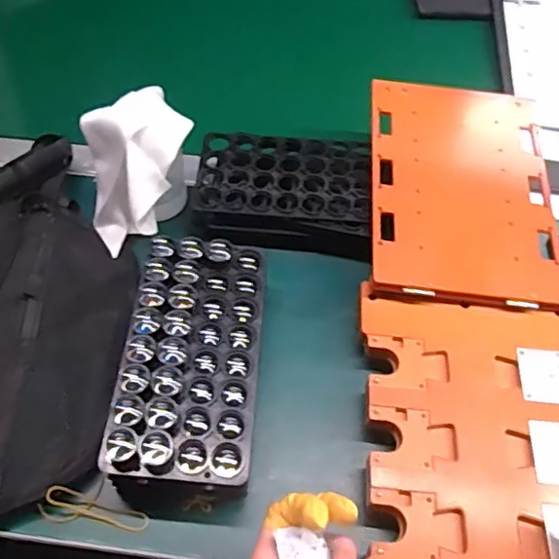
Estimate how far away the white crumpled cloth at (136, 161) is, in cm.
52.5
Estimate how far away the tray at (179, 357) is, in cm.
45.7
